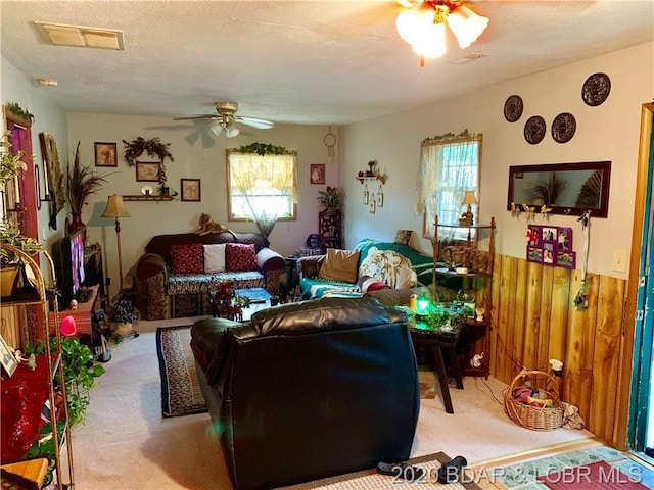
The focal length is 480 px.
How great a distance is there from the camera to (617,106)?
2912 mm

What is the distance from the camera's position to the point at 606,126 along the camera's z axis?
299 cm

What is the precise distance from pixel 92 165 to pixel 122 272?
1399mm

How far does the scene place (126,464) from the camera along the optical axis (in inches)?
106

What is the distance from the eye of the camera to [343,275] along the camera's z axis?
5.62 metres

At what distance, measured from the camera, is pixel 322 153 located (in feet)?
23.3

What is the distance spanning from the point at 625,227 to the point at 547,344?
3.42 feet

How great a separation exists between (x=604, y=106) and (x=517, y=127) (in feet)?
2.49

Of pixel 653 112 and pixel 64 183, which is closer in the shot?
pixel 653 112

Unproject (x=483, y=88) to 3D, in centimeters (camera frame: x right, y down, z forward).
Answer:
(133, -133, 403)

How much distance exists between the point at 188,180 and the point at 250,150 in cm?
95

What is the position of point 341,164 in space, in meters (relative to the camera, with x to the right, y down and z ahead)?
(0.22, -1.20, 7.13)

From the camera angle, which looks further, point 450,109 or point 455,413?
point 450,109

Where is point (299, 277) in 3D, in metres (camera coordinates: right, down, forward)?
(-0.34, 0.40, 5.94)

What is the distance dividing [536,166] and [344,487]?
101 inches

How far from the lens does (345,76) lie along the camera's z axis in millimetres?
3562

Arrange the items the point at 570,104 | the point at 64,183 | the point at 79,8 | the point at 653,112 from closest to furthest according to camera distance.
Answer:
the point at 79,8
the point at 653,112
the point at 570,104
the point at 64,183

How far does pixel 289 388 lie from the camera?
2.26 meters

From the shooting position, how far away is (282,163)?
6.90 metres

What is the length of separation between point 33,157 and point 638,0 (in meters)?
2.76

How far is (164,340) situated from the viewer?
15.8ft

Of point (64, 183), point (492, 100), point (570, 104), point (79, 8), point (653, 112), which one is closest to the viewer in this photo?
point (79, 8)

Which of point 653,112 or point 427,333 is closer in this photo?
point 653,112
